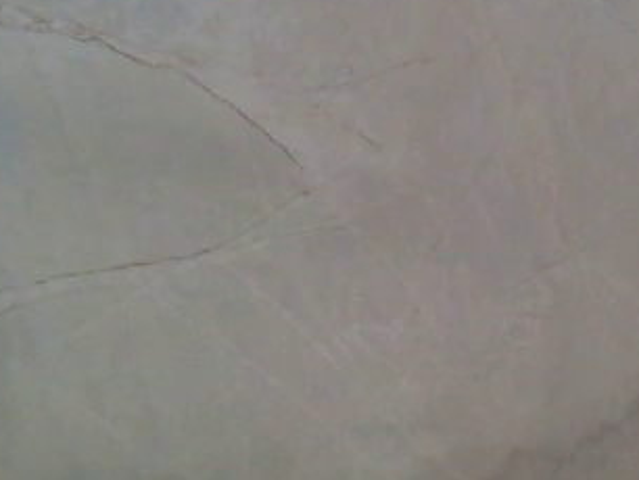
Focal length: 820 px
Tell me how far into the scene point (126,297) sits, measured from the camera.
It's roughly 136 millimeters from the lens.
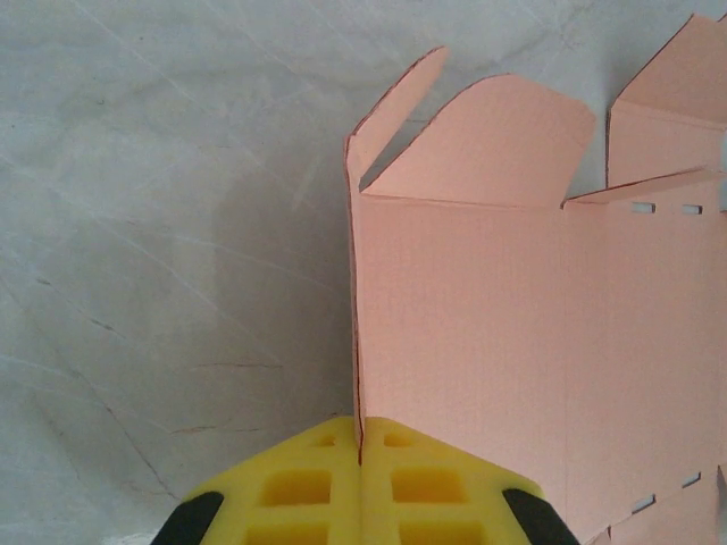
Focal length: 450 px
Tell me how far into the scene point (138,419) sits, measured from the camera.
It's roughly 110 millimeters from the lens.
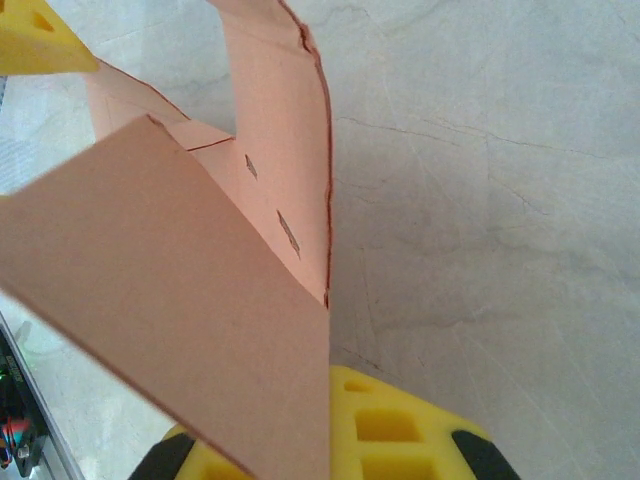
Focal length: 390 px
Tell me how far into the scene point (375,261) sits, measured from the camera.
It's roughly 194 millimeters from the lens.
